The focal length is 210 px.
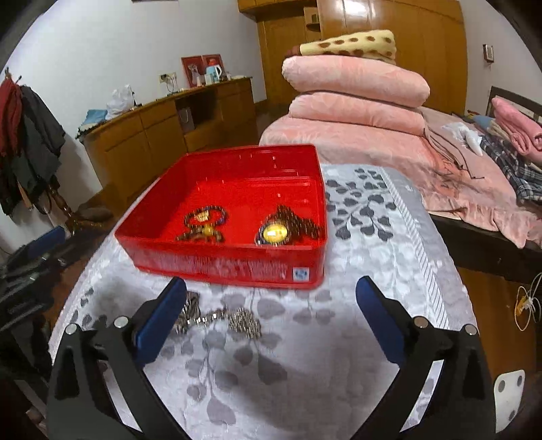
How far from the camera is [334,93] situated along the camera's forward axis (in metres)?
0.735

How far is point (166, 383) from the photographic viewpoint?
13.3 cm

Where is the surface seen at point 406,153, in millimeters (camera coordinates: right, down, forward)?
(472, -240, 590)

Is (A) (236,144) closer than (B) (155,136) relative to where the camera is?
No

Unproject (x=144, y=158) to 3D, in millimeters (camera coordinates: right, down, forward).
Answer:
(-1010, -506, 1380)

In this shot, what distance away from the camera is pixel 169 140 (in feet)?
5.090

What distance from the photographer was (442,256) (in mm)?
204

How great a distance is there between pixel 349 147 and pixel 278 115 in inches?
95.33

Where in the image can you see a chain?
(236, 318)

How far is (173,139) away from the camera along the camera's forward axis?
158.0cm

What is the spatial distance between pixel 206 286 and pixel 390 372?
21.0cm

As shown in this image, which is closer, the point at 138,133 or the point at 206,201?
the point at 206,201

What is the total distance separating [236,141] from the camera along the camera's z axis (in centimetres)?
197.8

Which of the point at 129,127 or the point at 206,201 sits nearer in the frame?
the point at 206,201

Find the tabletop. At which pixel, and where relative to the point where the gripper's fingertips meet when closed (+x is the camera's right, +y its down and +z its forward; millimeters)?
(390, 243), offset (150, -9, 106)

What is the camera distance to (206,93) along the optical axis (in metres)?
1.872

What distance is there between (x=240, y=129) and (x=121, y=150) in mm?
1466

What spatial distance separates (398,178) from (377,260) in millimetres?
219

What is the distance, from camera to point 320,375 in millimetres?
138
